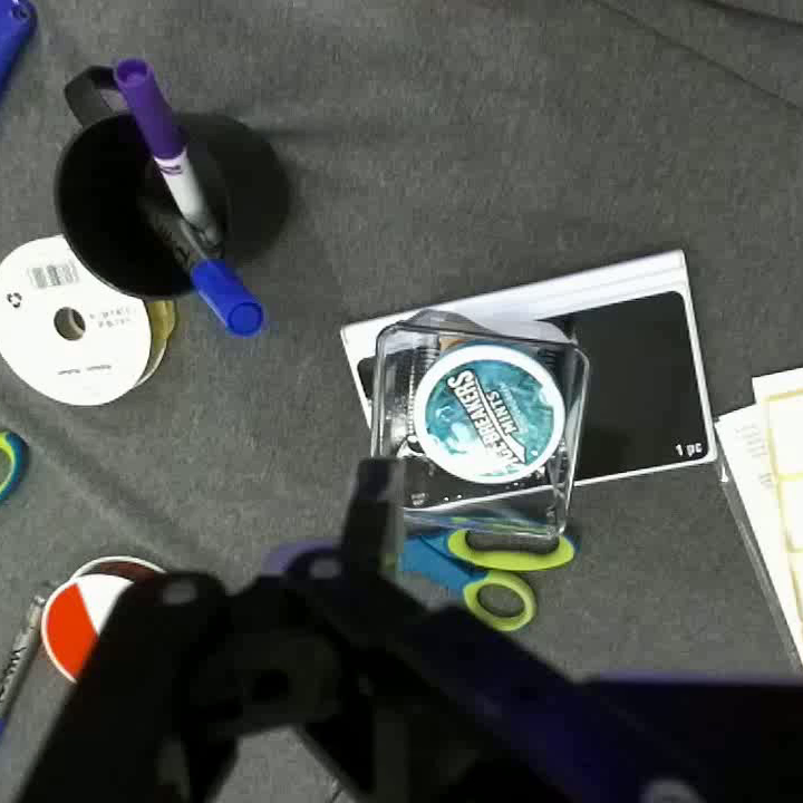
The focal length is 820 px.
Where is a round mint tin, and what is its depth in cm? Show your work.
Position in the image: (487, 392)
Edges: (414, 413), (564, 413)
Size in the image = 564 - 414 = 150 px
True size ≈ 7.6 cm
Depth = focal length × true size / size in the image = 820 × 7.6 / 150 = 41.5 cm
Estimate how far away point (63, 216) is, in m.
0.386
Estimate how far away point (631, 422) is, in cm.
48.0
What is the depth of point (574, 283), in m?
0.459
